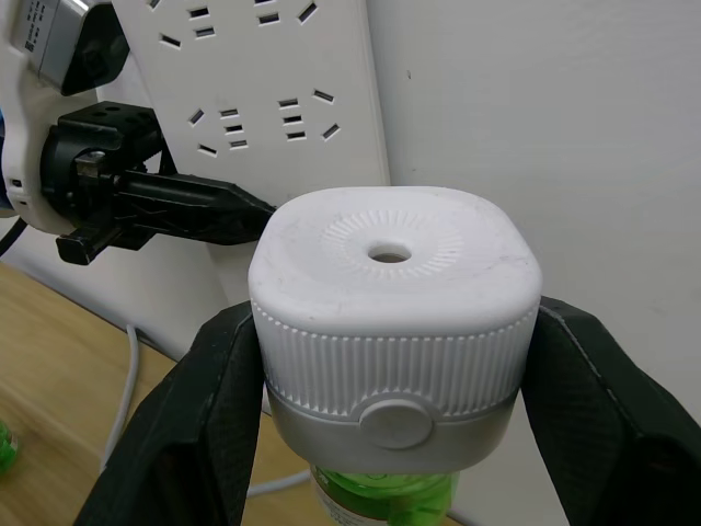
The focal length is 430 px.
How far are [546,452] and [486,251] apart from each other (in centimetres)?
3.9

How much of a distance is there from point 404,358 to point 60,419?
385 mm

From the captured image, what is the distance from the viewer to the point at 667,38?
129 millimetres

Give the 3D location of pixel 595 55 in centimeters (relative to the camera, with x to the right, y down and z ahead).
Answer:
(8.2, -6.9, 13.9)

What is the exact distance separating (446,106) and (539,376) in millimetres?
123

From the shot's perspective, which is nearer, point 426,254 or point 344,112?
point 426,254

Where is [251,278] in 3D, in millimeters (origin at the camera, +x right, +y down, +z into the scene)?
(-18, 3, 80)

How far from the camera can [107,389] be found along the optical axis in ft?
1.208

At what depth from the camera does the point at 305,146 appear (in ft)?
0.581

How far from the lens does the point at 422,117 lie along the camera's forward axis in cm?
17.8

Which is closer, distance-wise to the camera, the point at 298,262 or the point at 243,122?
the point at 298,262

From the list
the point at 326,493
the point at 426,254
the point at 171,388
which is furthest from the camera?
the point at 326,493

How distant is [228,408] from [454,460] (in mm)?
45

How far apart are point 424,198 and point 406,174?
8.9 cm

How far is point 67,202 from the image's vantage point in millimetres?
172

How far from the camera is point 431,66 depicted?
16.6 centimetres

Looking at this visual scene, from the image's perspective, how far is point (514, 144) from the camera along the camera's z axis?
16.7cm

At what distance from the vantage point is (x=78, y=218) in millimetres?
176

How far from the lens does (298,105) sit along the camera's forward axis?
6.63 inches

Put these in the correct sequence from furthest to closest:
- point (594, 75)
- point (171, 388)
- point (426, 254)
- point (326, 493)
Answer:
1. point (594, 75)
2. point (326, 493)
3. point (426, 254)
4. point (171, 388)

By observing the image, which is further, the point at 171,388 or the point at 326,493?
the point at 326,493

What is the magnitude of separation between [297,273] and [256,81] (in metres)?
0.116

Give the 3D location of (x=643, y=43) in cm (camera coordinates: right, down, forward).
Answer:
(9.3, -6.9, 13.2)
